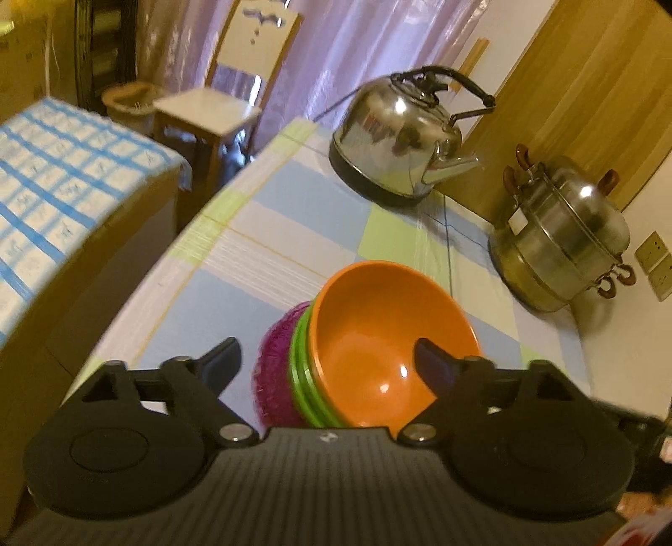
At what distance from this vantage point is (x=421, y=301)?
264 millimetres

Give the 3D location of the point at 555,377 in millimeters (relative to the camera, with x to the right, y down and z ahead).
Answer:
(71, 35, 73)

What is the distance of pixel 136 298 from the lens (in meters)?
0.277

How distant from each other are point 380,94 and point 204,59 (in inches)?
54.16

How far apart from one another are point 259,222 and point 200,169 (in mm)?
1167

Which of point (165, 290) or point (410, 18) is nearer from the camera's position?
point (165, 290)

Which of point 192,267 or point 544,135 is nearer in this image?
point 192,267

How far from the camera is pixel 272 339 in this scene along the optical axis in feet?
0.857

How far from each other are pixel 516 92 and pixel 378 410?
2.156ft

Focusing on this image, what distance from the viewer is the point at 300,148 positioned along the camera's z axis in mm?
571

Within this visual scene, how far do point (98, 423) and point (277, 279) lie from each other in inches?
12.47

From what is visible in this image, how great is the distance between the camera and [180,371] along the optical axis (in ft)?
0.279

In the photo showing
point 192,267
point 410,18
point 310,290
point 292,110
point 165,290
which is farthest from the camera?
point 292,110

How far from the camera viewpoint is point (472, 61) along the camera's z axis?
2.454 feet

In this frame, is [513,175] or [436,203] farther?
[436,203]

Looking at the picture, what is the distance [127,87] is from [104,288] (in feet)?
4.700

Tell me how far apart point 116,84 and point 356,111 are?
182.4 cm

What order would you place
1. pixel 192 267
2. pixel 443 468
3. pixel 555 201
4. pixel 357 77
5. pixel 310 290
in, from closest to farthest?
1. pixel 443 468
2. pixel 192 267
3. pixel 310 290
4. pixel 555 201
5. pixel 357 77

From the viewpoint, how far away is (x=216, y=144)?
1.160m

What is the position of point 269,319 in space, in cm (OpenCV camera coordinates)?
(-6.2, 5.9, 33.0)

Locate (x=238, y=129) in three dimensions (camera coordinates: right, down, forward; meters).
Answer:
(-0.394, -0.595, 1.253)

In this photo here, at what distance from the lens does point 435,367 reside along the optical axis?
122 millimetres

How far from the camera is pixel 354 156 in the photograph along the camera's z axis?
525 mm
